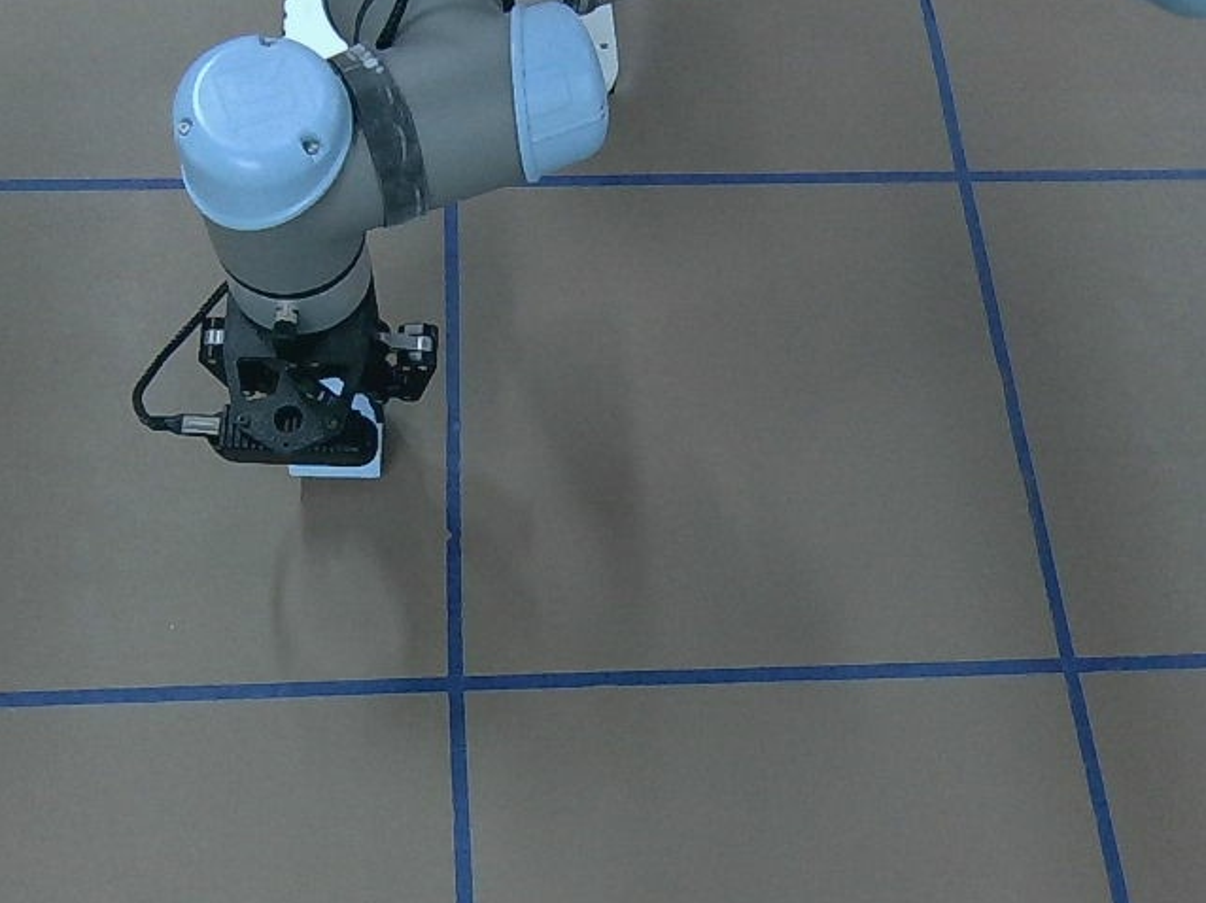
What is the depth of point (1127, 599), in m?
0.88
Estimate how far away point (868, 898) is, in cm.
79.0
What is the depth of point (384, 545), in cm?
87.6
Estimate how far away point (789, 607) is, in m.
0.87
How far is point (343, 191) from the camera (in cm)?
57.8
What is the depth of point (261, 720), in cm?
81.7
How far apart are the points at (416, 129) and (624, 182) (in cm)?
45.4
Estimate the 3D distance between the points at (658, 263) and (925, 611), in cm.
32.1
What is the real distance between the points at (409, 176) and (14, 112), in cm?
56.9
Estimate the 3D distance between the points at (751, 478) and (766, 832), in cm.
24.2
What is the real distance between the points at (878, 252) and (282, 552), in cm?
49.9
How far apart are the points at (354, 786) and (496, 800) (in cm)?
8.8
